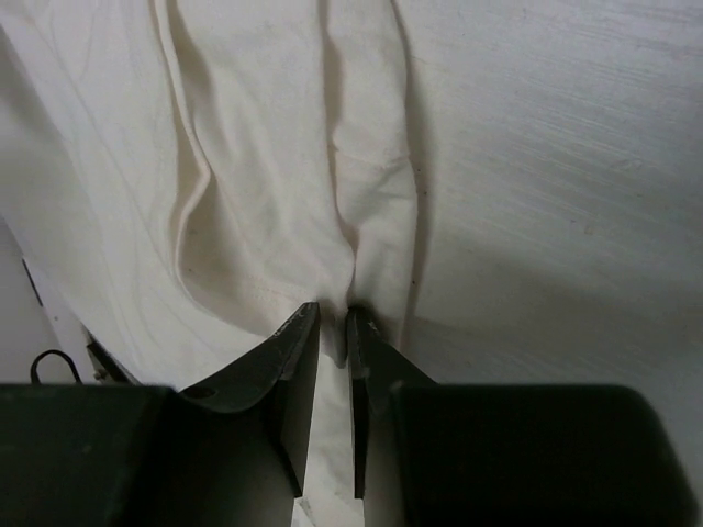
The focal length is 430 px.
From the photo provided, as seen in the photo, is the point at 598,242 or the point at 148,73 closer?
the point at 598,242

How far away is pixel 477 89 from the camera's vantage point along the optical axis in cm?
9.2

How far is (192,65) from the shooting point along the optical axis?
136mm

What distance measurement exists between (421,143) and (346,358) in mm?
74

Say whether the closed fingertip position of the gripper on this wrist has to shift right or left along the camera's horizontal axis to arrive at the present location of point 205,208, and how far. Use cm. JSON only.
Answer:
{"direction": "left", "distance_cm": 4.5}

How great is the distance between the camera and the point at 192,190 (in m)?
0.152

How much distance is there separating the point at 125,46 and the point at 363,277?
123 millimetres

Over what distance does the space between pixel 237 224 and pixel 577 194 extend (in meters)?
0.106

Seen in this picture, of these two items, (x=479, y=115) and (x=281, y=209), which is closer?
(x=479, y=115)

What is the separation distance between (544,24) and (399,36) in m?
0.032

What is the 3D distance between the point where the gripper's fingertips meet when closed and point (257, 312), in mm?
30

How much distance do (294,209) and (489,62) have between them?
0.068m

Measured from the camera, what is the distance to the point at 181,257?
15.4 centimetres

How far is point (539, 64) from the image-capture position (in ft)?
0.270

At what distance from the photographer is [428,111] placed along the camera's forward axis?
10.2cm

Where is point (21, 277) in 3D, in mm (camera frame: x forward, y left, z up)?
(624, 485, -10)

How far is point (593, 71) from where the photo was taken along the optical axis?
0.253ft

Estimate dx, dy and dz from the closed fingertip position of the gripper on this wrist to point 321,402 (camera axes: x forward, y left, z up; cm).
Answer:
(0.9, 0.5, -3.2)

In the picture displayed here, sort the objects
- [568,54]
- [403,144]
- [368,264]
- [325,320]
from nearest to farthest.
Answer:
[568,54]
[403,144]
[368,264]
[325,320]

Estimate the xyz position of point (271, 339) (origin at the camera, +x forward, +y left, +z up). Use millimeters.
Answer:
(112, 21, -18)

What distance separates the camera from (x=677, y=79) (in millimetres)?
70

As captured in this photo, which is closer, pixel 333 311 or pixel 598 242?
pixel 598 242

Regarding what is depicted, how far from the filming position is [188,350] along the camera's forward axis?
21.0 cm

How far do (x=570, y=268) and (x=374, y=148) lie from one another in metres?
0.053

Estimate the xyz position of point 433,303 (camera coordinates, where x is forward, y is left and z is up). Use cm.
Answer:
(12.4, -2.3, -1.0)

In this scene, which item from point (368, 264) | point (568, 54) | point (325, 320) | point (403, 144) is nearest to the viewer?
point (568, 54)

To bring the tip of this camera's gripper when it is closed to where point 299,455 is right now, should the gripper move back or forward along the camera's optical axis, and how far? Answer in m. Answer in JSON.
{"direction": "back", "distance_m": 0.036}
